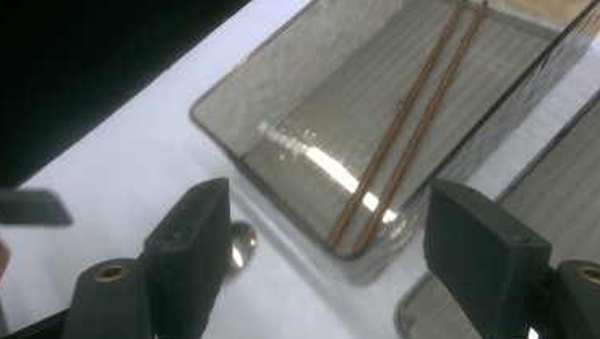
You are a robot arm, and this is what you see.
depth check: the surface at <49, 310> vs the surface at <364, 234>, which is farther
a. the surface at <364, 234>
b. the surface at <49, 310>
b.
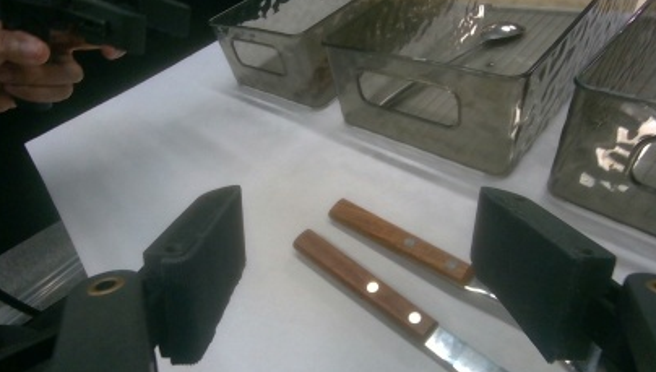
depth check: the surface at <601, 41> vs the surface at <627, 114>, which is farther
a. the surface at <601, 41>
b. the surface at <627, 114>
a.
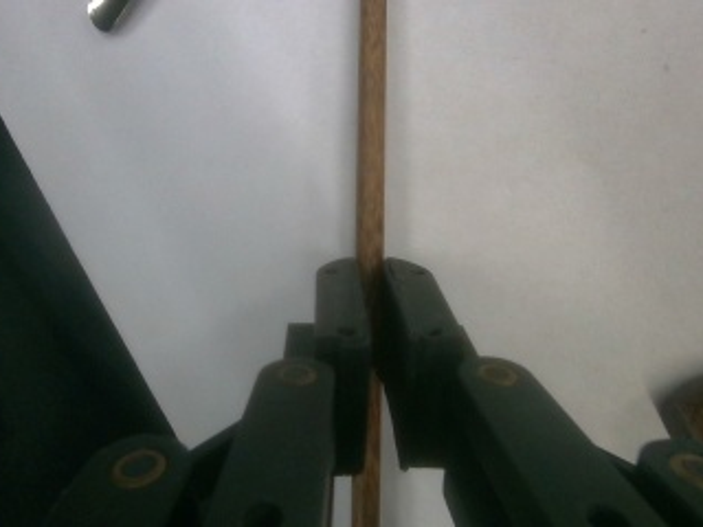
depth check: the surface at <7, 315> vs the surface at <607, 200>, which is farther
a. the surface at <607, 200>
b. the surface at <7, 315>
b.
